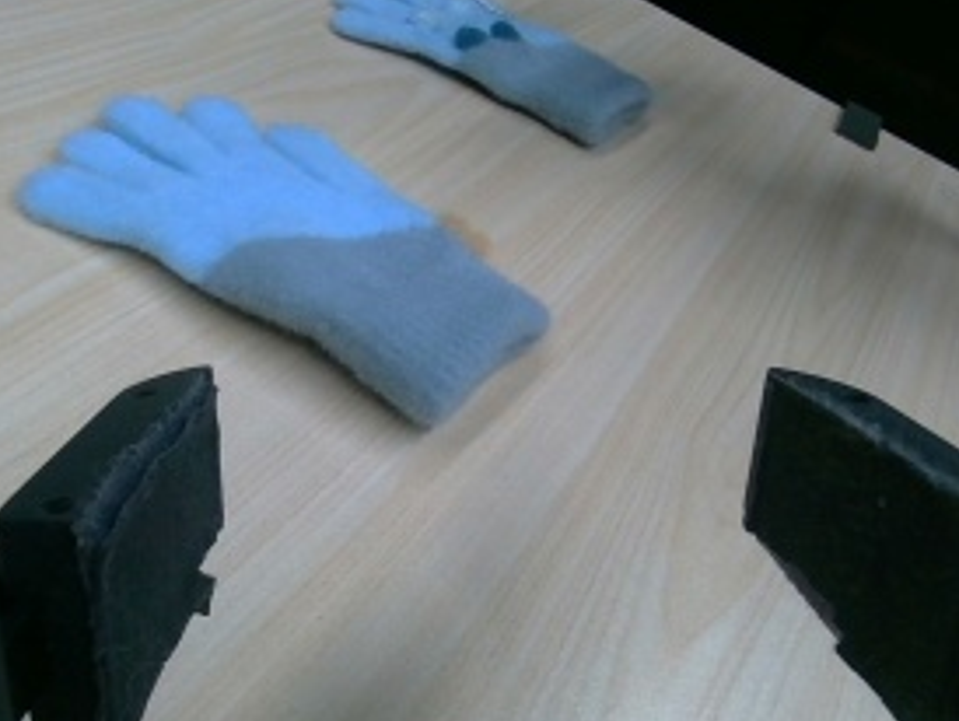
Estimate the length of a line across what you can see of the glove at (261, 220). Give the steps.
True span ~ 13.2 cm
Edges: (90, 130), (514, 355)
Span in the image = sqrt((514 - 90)**2 + (355 - 130)**2) = 480 px
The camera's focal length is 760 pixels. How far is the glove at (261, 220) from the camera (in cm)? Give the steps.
Depth = focal length * true span / span in the image = 760 * 13.2 / 480 = 20.9 cm
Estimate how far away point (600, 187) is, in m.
0.276
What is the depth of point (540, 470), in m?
0.181
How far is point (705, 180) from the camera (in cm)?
30.3
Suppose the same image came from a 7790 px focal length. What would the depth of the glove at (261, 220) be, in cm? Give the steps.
Depth = focal length * true span / span in the image = 7790 * 13.2 / 480 = 214.2 cm
